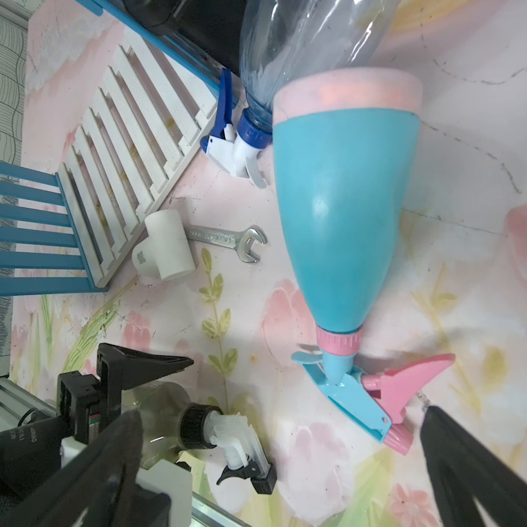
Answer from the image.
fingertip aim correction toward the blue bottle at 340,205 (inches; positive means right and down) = [1.2, -1.7]
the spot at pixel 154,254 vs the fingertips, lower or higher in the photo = higher
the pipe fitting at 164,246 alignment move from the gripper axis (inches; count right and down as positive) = [-4.4, 1.2]
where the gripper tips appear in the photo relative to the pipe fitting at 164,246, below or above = below
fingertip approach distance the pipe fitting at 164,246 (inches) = 7.8
